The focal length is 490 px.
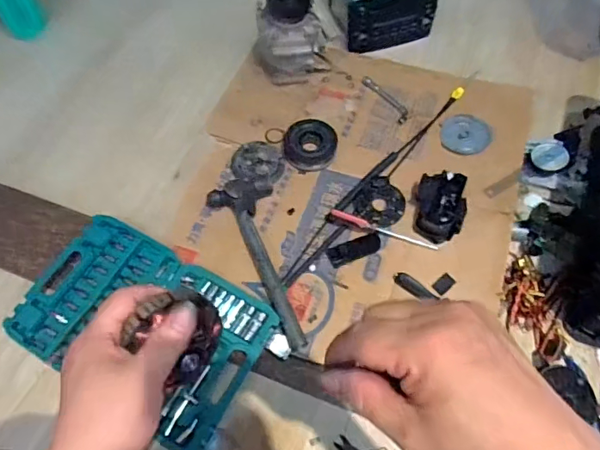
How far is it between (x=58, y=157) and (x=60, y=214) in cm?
17.5

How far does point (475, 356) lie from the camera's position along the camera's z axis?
0.724 ft

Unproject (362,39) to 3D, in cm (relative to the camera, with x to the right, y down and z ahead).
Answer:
(14.4, -42.5, 111.2)

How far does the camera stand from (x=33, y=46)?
4.391ft

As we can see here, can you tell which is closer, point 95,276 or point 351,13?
point 95,276

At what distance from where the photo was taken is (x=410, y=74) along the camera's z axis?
3.656ft

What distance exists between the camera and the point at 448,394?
219 mm

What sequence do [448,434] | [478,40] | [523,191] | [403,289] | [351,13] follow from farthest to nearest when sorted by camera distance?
1. [478,40]
2. [351,13]
3. [523,191]
4. [403,289]
5. [448,434]

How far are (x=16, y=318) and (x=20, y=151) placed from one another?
44.0 centimetres

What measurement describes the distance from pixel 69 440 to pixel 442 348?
210mm

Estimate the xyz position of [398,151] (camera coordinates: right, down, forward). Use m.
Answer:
(0.200, -0.150, 0.988)

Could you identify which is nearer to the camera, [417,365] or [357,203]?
[417,365]

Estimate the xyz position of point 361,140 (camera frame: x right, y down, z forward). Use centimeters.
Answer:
(12.9, -17.5, 101.2)

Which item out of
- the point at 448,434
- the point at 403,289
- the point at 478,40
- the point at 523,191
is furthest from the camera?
the point at 478,40

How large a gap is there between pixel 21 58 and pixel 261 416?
46.24 inches

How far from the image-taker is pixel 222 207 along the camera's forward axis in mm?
906

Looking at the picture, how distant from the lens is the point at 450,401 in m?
0.219

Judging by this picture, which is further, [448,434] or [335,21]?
[335,21]

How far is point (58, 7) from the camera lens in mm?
1371

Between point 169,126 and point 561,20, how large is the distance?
989 millimetres

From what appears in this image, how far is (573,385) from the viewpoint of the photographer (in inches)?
27.64

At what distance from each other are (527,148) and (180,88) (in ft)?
2.482

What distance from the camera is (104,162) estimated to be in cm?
101.0
